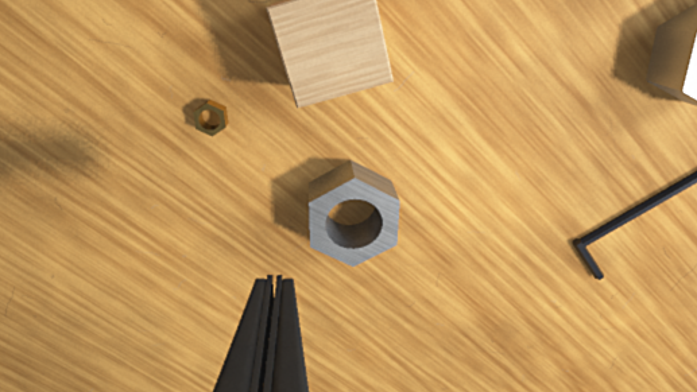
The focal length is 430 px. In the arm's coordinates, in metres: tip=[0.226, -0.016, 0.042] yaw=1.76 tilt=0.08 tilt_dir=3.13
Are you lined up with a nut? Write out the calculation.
Nut: pixel (206, 127)
Going straight down, the gripper lands at: (290, 160)
Error right in the picture ≈ -0.035 m
Error up in the picture ≈ 0.017 m
Picture right, in the arm's axes = (cos(yaw), sin(yaw)) = (cos(1.76), sin(1.76)) = (-0.188, 0.982)
Picture up, in the arm's axes = (-sin(yaw), cos(yaw)) = (-0.982, -0.188)
Move = error right × picture right + error up × picture up = -0.035 × (-0.188, 0.982) + 0.017 × (-0.982, -0.188) = (-0.010, -0.038) m
Goal = tip + move = (0.226, -0.016) + (-0.010, -0.038) = (0.216, -0.054) m
Length of the move = √((-0.010)² + (-0.038)²) = 0.039 m
Lined up (within 0.02 m)? 0.039 ≥ 0.02, so no
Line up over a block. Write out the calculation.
Block: pixel (330, 41)
Going straight down, the gripper lands at: (290, 160)
Error right in the picture ≈ 0.016 m
Error up in the picture ≈ 0.057 m
Picture right, in the arm's axes = (cos(yaw), sin(yaw)) = (cos(1.76), sin(1.76)) = (-0.188, 0.982)
Picture up, in the arm's axes = (-sin(yaw), cos(yaw)) = (-0.982, -0.188)
Move = error right × picture right + error up × picture up = 0.016 × (-0.188, 0.982) + 0.057 × (-0.982, -0.188) = (-0.059, 0.005) m
Goal = tip + move = (0.226, -0.016) + (-0.059, 0.005) = (0.167, -0.011) m
Length of the move = √((-0.059)² + 0.005²) = 0.059 m
Already lined up (within 0.02 m)? 0.059 ≥ 0.02, so no
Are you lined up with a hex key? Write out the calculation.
Hex key: pixel (638, 212)
Going straight down, the gripper lands at: (290, 160)
Error right in the picture ≈ 0.165 m
Error up in the picture ≈ -0.026 m
Picture right, in the arm's axes = (cos(yaw), sin(yaw)) = (cos(1.76), sin(1.76)) = (-0.188, 0.982)
Picture up, in the arm's axes = (-sin(yaw), cos(yaw)) = (-0.982, -0.188)
Move = error right × picture right + error up × picture up = 0.165 × (-0.188, 0.982) + (-0.026) × (-0.982, -0.188) = (-0.005, 0.167) m
Goal = tip + move = (0.226, -0.016) + (-0.005, 0.167) = (0.221, 0.151) m
Length of the move = √((-0.005)² + 0.167²) = 0.167 m
Lined up (within 0.02 m)? 0.167 ≥ 0.02, so no
